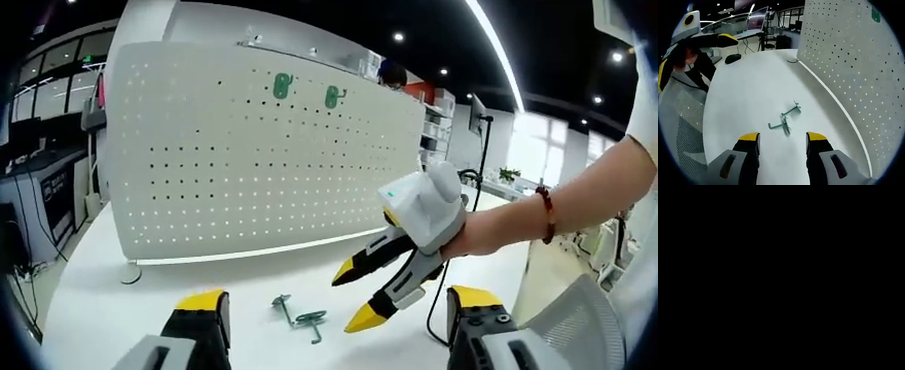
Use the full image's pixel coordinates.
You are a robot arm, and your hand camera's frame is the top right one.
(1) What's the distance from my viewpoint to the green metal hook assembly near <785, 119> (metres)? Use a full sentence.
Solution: The green metal hook assembly near <785, 119> appears at a camera distance of 0.166 metres.
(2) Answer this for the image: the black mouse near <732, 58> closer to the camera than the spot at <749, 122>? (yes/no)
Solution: No
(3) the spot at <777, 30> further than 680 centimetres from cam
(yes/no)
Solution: No
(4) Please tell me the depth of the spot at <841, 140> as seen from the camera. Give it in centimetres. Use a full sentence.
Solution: Relative to the camera, the spot at <841, 140> sits at a depth of 14.6 centimetres.
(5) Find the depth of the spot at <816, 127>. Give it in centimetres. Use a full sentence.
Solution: Relative to the camera, the spot at <816, 127> sits at a depth of 17.4 centimetres.
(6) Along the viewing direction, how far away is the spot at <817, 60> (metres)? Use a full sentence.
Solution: In this image, the depth of the spot at <817, 60> is roughly 0.261 metres.
